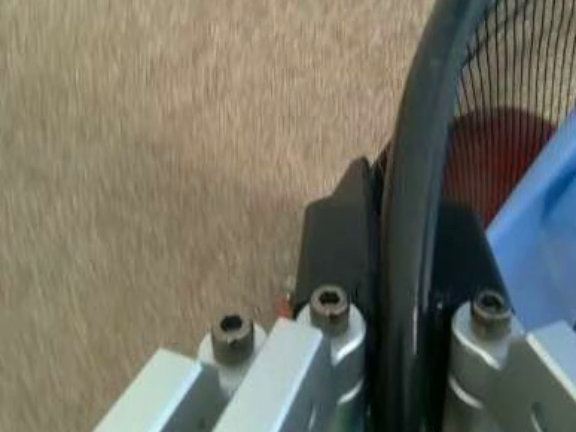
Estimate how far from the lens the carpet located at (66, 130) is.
32.9 centimeters.

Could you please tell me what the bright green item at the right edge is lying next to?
The bright item at the right edge is actually blue, not green.

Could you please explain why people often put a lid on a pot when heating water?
A lid keeps the heat in, so the water boils sooner.

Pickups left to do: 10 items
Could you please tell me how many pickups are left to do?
10 items

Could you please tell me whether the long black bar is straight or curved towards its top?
It is curved.

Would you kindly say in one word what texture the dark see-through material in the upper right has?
Mesh

